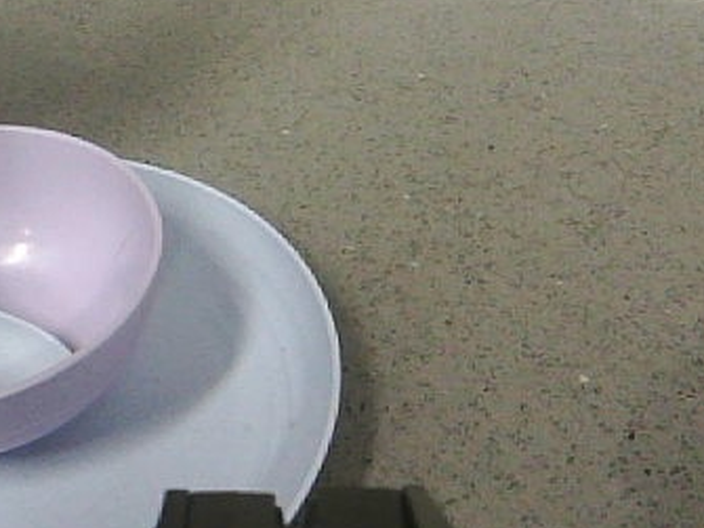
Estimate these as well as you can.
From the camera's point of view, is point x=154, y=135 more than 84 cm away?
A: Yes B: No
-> B
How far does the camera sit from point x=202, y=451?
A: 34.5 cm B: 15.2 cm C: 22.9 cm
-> A
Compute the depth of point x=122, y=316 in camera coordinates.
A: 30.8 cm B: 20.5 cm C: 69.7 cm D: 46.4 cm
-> A
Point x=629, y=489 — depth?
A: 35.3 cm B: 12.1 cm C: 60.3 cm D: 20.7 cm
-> A
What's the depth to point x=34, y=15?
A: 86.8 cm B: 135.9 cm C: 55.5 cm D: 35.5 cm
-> C
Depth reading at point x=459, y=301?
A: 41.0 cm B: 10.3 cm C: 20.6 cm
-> A
